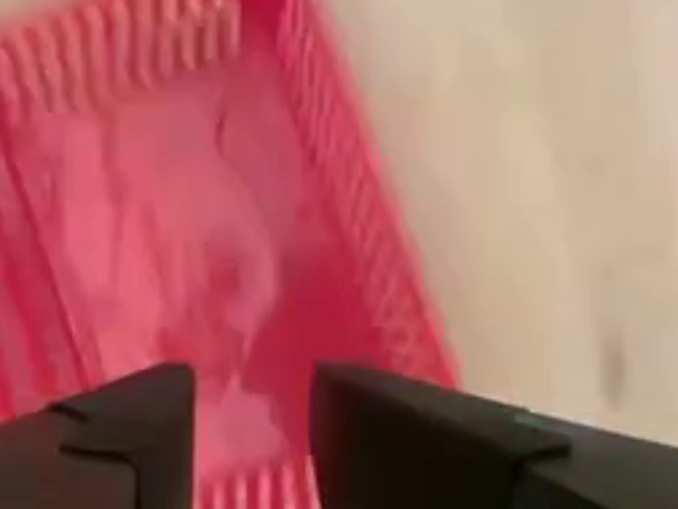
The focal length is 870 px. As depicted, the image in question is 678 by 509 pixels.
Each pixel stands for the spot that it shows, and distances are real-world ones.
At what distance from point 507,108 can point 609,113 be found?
1.16 inches

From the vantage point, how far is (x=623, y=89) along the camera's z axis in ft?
0.926

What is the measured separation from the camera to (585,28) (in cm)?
28.4

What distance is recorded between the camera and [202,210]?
0.924ft

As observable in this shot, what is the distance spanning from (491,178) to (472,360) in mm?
56

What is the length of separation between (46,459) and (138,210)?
0.229 m

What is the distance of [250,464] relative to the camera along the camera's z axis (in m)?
0.272

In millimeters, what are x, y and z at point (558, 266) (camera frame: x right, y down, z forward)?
(65, 4, 280)

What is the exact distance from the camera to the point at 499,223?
281mm

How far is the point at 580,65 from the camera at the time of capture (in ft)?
0.929

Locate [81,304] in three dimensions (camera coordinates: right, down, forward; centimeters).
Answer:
(-8.5, 1.7, 27.9)

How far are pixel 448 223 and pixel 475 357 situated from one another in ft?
0.138

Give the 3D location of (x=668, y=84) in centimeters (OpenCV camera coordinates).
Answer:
(9.6, -5.1, 28.2)

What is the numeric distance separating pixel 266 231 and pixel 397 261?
0.042m

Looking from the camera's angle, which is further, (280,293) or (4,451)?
(280,293)

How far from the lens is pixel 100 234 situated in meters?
0.281

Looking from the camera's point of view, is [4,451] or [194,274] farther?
[194,274]

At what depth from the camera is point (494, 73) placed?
0.930 feet

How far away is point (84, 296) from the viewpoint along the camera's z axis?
0.915 feet

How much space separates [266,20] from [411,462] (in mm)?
229

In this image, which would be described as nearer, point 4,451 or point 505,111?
point 4,451
